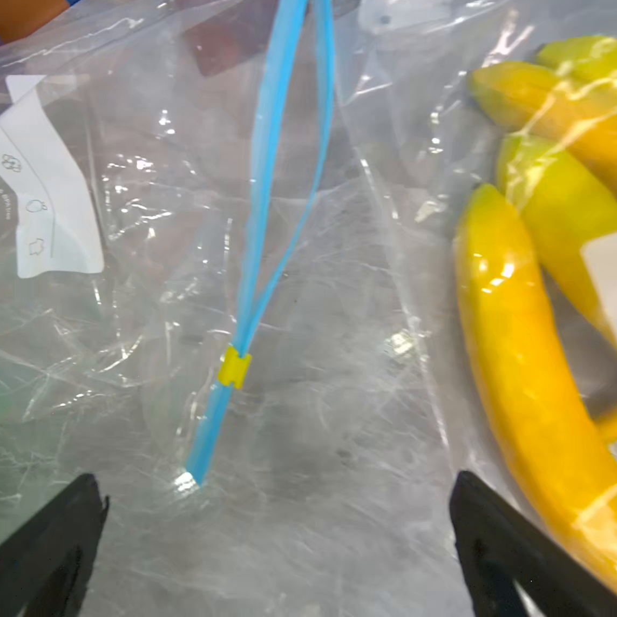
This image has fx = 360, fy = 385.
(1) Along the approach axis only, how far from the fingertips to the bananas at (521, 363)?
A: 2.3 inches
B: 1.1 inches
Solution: A
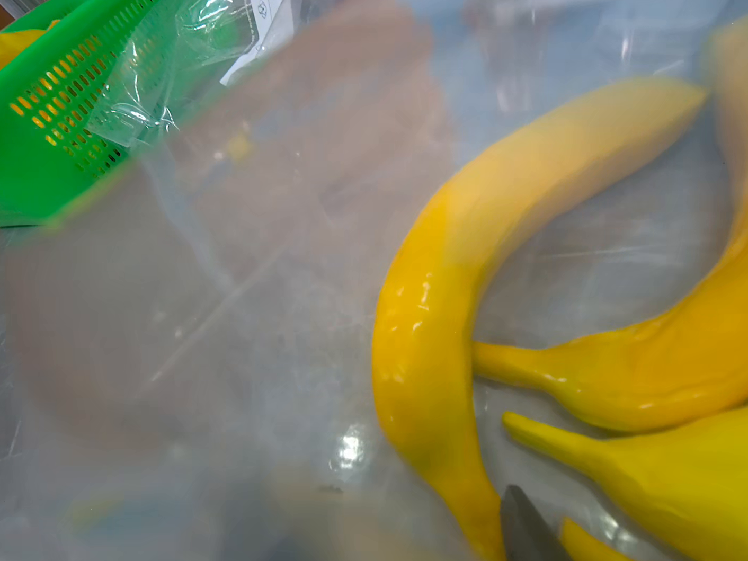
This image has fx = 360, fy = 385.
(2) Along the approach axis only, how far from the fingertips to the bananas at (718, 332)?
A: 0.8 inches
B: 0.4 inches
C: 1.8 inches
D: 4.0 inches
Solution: A
